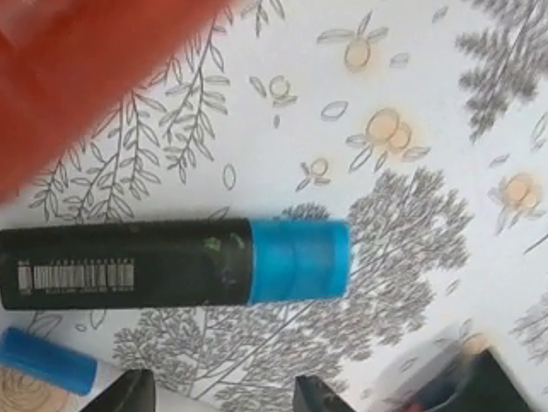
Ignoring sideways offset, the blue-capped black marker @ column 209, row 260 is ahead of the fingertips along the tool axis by 54 mm.
